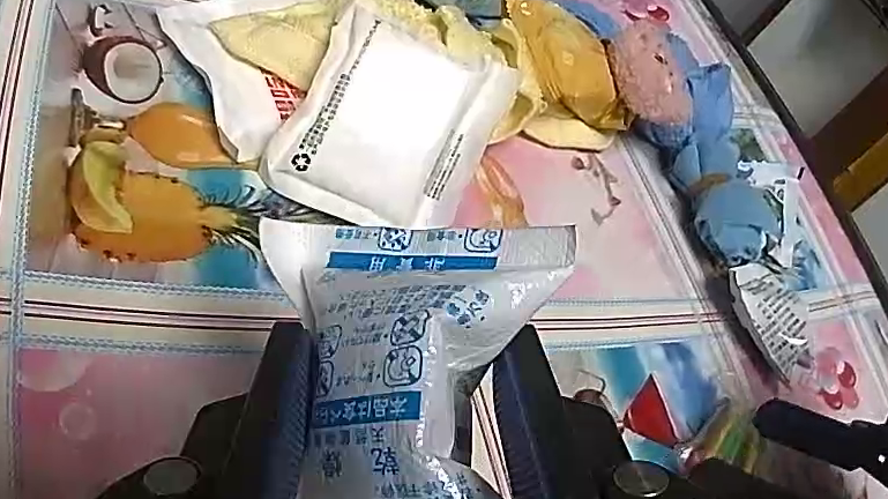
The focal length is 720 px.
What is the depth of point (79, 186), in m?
0.195
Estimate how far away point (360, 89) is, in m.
0.230
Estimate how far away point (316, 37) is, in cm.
24.3
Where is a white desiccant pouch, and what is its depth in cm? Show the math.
Pixel: (386, 138)
Edge pixels: (310, 87), (473, 170)
Size in the image = sqrt((473 - 310)^2 + (170 - 87)^2) = 183 px
Physical size: about 6.2 cm
Depth = focal length * physical size / size in the image = 720 * 6.2 / 183 = 24.4 cm
